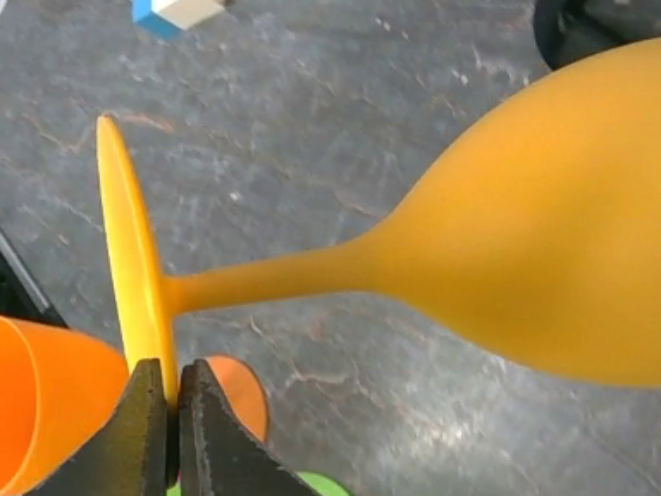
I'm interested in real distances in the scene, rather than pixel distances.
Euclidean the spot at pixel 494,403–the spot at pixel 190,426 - 278 mm
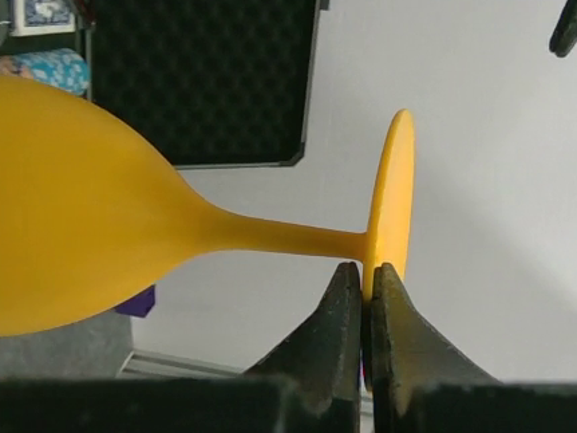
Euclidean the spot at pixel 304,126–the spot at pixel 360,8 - 136 mm
